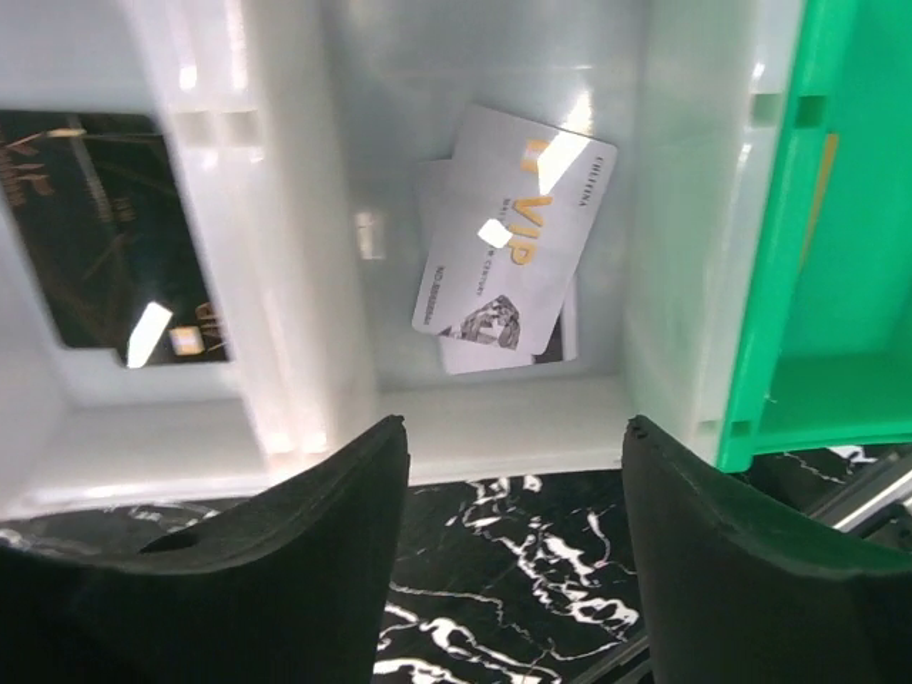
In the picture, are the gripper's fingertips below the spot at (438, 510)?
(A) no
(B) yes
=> (A) no
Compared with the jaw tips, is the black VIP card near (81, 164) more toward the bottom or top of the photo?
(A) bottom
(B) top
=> (B) top
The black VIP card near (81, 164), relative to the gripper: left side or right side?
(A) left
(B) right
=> (A) left
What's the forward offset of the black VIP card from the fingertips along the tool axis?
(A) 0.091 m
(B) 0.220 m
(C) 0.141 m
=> (A) 0.091 m
